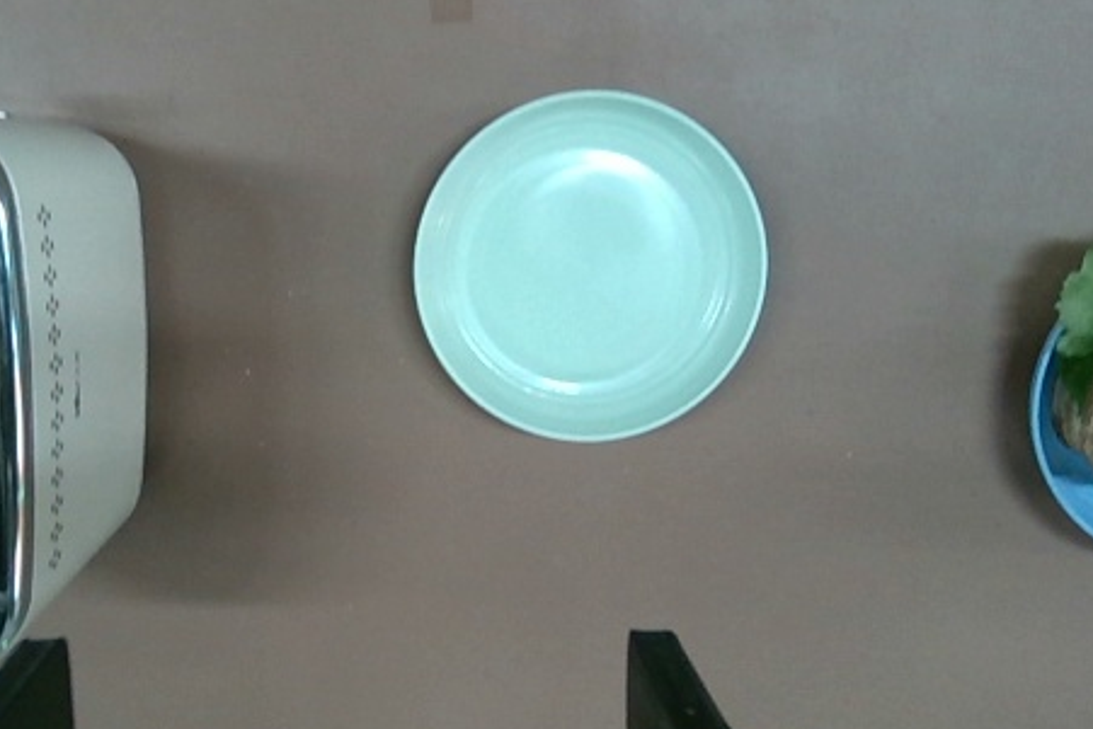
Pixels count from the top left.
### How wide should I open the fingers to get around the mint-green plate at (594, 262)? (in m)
0.200

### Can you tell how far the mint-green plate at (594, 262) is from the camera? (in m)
0.544

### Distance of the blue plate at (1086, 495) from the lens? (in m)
0.553

